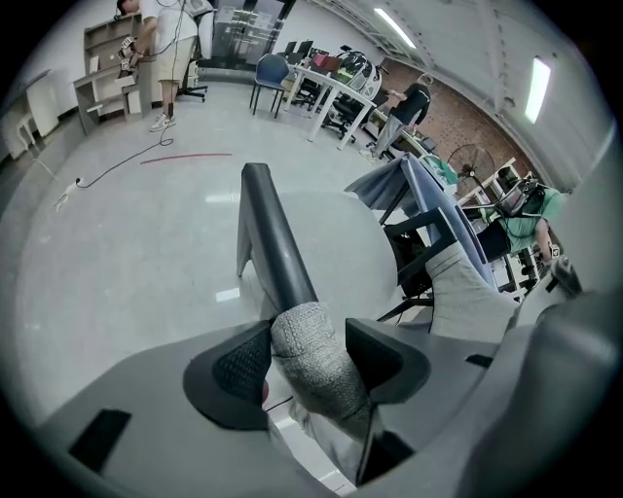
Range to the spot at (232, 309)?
57.6 centimeters
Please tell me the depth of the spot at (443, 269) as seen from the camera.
30.6 centimeters
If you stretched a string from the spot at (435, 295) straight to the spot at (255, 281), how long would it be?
69.3 centimeters
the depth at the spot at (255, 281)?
67.2 centimeters
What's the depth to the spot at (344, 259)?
33.7 centimeters
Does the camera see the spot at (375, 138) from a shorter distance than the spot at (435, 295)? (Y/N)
N
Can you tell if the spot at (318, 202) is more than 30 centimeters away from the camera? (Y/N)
Y
